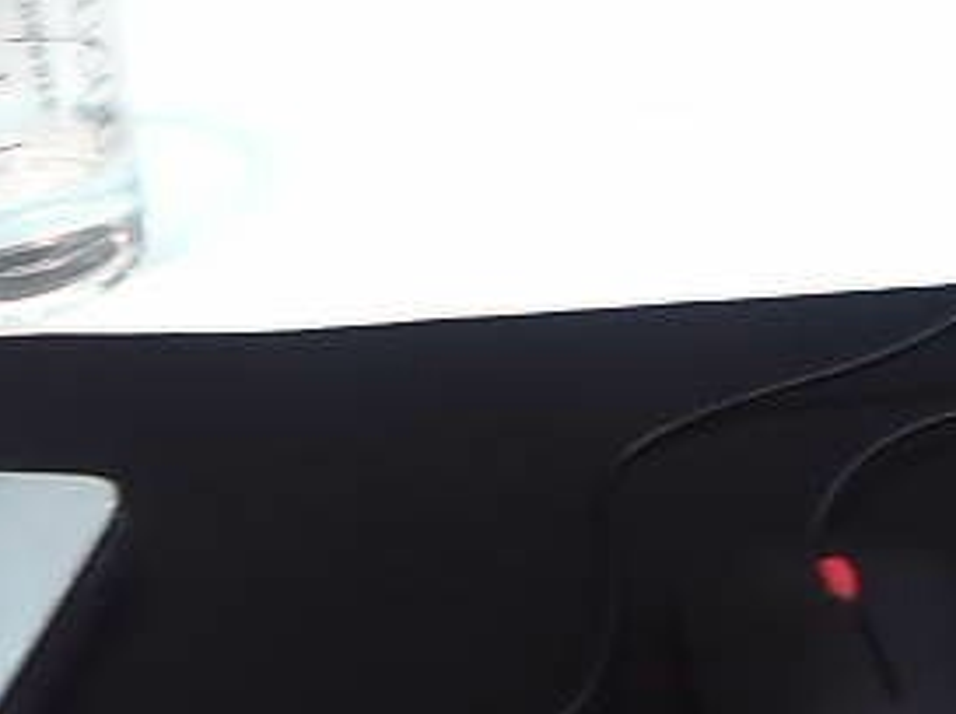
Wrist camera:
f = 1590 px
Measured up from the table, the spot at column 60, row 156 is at 4.2 cm.
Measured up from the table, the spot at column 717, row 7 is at 0.0 cm.
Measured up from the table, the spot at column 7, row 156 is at 4.6 cm.
